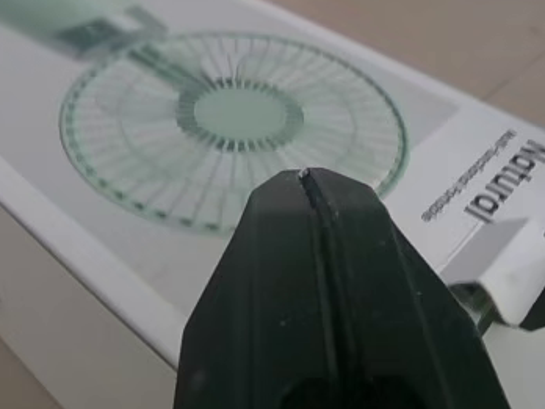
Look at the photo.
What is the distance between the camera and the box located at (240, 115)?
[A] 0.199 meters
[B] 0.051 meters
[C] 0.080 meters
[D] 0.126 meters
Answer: A
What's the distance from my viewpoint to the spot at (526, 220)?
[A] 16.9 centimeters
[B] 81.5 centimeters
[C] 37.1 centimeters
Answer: A
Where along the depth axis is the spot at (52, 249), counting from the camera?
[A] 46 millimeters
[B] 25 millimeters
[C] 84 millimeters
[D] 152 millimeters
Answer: D
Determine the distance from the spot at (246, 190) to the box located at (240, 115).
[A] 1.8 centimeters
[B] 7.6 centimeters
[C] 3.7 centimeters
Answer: C
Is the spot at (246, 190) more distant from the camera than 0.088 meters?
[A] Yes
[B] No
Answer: A
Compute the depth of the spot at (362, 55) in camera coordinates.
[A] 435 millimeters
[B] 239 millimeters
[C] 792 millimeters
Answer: B
